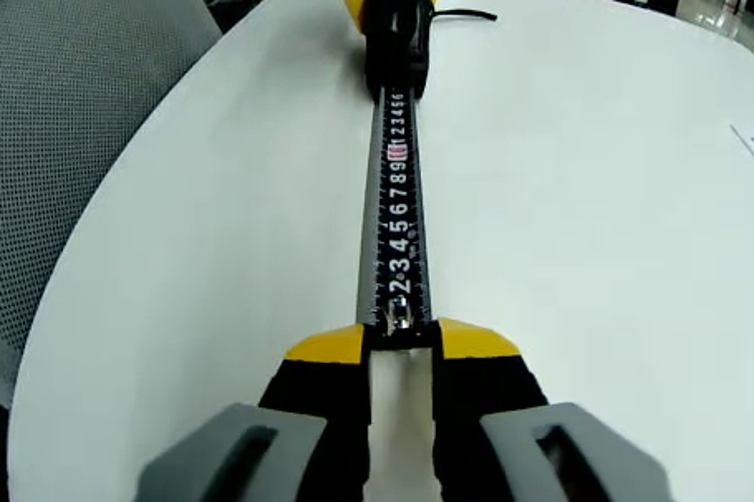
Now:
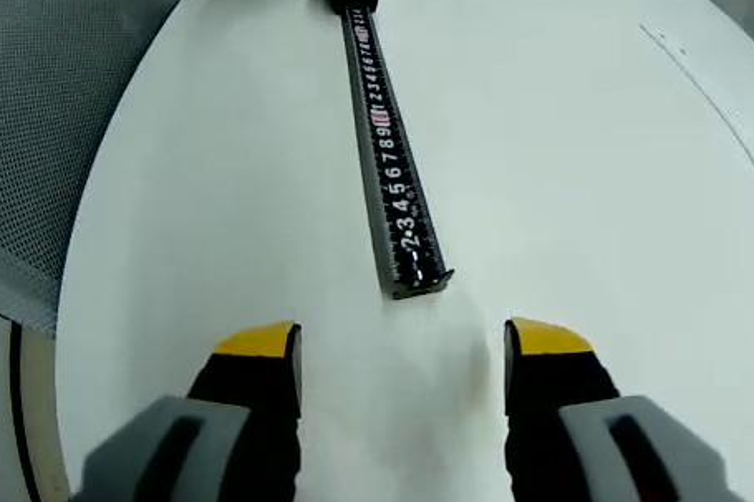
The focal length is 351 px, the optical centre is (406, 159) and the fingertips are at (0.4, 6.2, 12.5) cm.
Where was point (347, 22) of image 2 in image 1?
[379, 107]
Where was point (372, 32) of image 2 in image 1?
[410, 120]
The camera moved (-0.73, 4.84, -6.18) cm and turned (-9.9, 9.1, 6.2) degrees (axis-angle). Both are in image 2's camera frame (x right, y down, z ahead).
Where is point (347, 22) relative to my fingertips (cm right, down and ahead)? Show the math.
Same point in image 1: (379, 107)
Lens distortion: too large to triangulate
Estimated depth ≈ 28.0 cm
Right of the camera ≈ -5.0 cm
Down from the camera ≈ -11.7 cm
Offset = (right, down, depth) - fingertips = (-5.0, -11.7, 28.0) - (0.4, 6.2, 12.5) = (-5.4, -17.9, 15.5) cm
Is that point where the fingertips would close? no
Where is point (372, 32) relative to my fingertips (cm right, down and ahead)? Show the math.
Same point in image 1: (410, 120)
Lens distortion: too large to triangulate
Estimated depth ≈ 26.9 cm
Right of the camera ≈ -2.7 cm
Down from the camera ≈ -10.2 cm
Offset = (right, down, depth) - fingertips = (-2.7, -10.2, 26.9) - (0.4, 6.2, 12.5) = (-3.1, -16.4, 14.4) cm
Is that point where the fingertips would close? no
